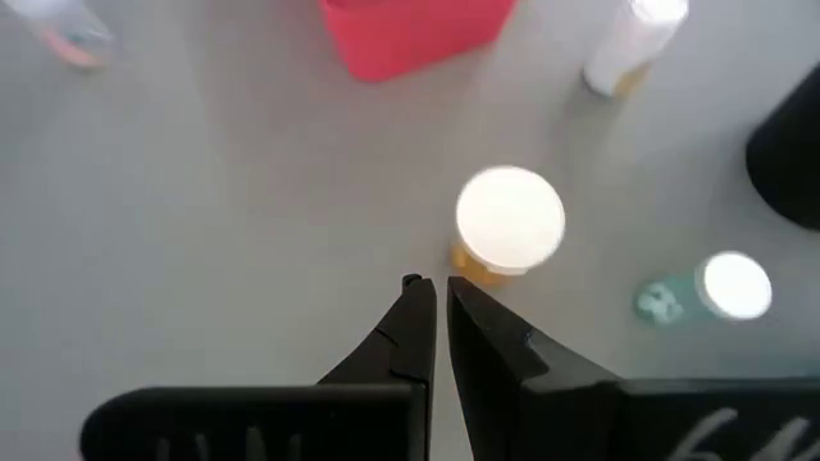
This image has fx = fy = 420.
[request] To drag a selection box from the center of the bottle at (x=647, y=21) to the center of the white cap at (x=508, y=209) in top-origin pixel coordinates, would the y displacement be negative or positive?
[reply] positive
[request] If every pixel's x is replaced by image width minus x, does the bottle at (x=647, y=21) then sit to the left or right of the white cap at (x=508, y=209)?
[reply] left
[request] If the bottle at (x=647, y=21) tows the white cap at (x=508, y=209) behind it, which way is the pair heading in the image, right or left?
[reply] right
